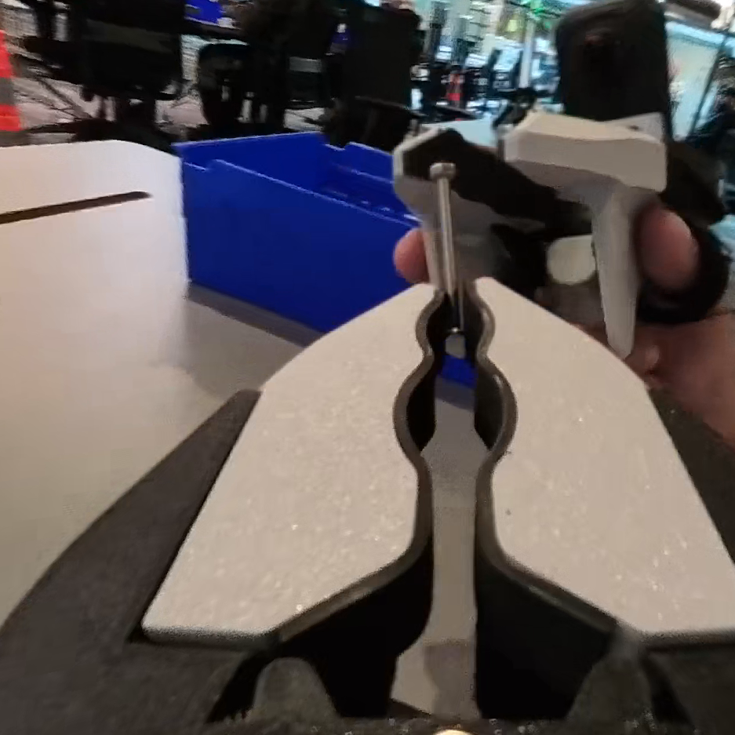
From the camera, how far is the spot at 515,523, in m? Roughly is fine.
About 0.07 m

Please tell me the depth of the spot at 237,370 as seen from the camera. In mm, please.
About 410 mm

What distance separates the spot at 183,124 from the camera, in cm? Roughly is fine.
About 408 cm

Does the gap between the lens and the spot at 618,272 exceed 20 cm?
No

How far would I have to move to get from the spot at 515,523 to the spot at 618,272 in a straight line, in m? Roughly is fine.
About 0.10 m

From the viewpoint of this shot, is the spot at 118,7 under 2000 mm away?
No

